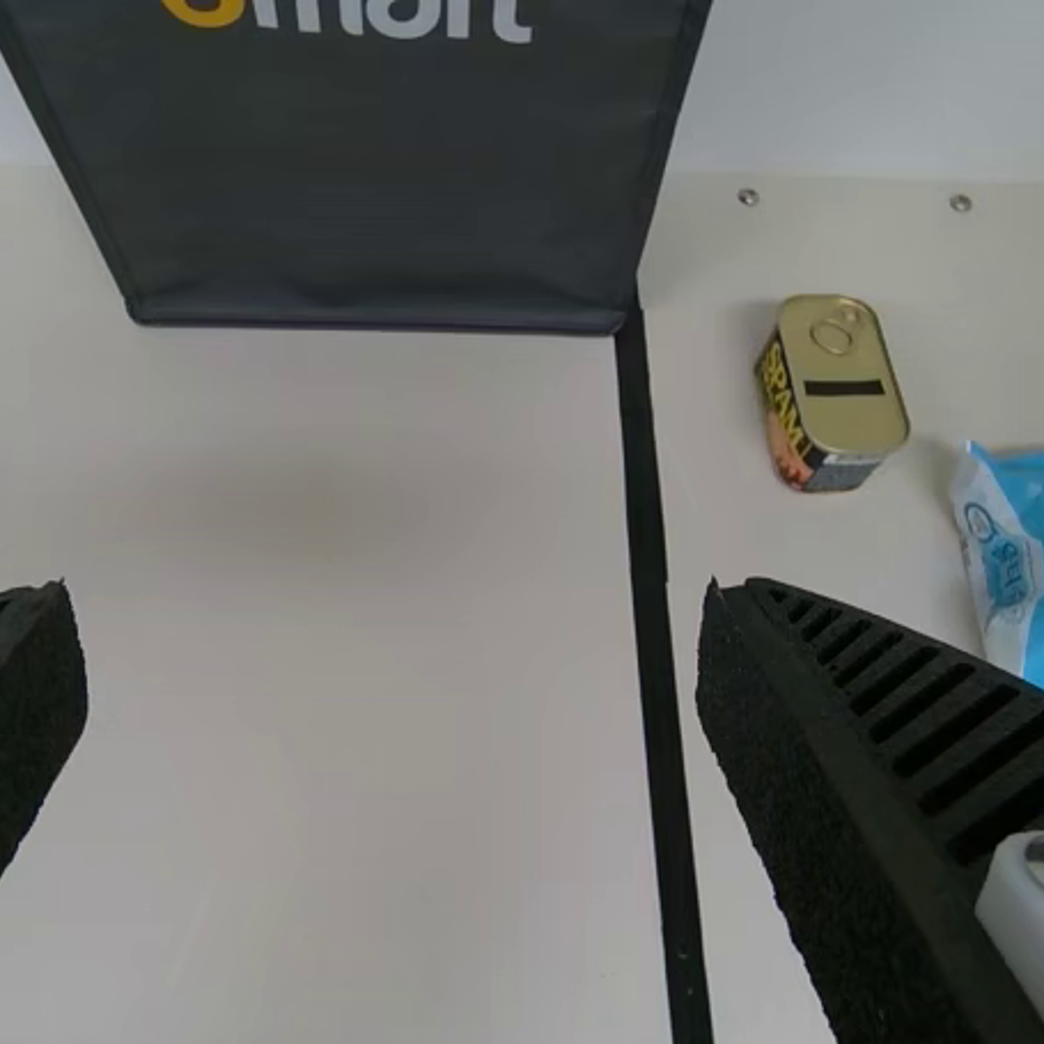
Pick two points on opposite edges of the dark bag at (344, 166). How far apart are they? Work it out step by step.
Real span: about 29.5 cm
Endpoints: (60, 166), (661, 166)
Span in the image = 661 - 60 = 601 px
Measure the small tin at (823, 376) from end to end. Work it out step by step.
Real span: about 10.9 cm
Endpoints: (804, 297), (852, 488)
Span in the image = sqrt((852 - 804)^2 + (488 - 297)^2) = 197 px
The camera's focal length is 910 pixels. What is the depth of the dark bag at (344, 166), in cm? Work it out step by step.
Distance = focal length * real span / span in the image = 910 * 29.5 / 601 = 44.7 cm
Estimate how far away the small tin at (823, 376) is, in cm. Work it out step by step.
Distance = focal length * real span / span in the image = 910 * 10.9 / 197 = 50.4 cm
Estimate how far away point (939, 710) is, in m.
0.083
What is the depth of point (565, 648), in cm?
45.8
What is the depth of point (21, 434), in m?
0.507
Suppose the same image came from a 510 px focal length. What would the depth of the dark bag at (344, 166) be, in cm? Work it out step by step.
Distance = focal length * real span / span in the image = 510 * 29.5 / 601 = 25.0 cm
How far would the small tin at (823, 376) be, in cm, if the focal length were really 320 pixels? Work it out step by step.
Distance = focal length * real span / span in the image = 320 * 10.9 / 197 = 17.7 cm
